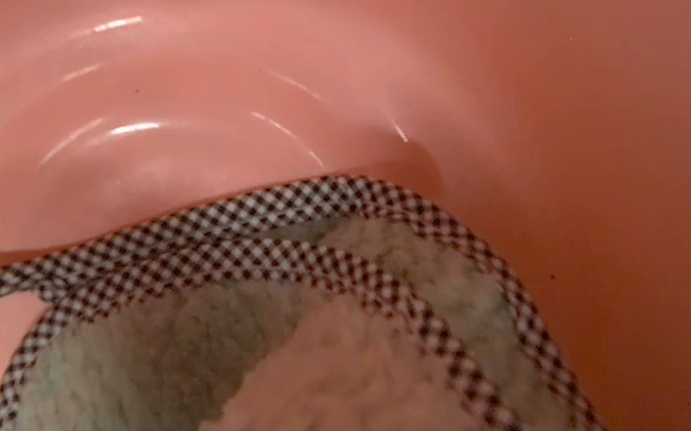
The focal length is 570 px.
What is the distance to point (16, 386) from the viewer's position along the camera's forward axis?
9.1 centimetres

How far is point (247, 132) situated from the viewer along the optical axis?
10.3 centimetres

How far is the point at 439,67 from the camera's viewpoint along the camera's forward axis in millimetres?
96

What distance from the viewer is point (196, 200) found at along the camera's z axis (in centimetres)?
10.4

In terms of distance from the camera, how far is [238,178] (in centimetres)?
10.4

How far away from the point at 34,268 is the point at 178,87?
4.0 cm

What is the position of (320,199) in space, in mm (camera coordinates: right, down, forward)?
(-5, -3, 92)

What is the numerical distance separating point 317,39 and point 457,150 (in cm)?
3.0

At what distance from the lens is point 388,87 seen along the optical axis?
3.93 inches

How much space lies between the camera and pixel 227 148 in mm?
103

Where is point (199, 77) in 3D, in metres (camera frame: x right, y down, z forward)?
(-0.027, -0.024, 0.101)

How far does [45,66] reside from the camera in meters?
0.096

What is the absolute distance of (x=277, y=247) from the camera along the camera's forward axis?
97mm

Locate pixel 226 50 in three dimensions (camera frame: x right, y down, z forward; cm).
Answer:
(-2.2, -2.8, 9.9)
